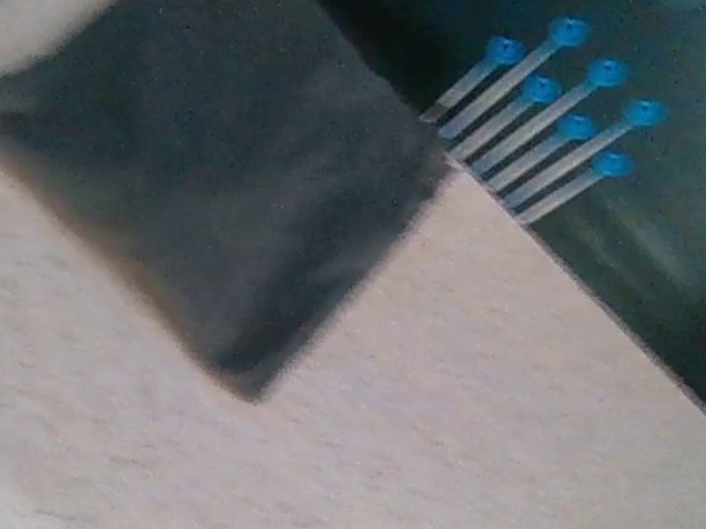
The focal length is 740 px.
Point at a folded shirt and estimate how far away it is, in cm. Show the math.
Pixel: (204, 164)
Edges: (100, 16), (362, 281)
Size in the image = √((362 - 100)² + (281 - 16)²) = 373 px
True size ≈ 21.7 cm
Depth = focal length × true size / size in the image = 740 × 21.7 / 373 = 43.1 cm
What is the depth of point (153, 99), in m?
0.414
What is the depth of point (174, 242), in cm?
39.4
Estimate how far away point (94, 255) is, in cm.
40.2
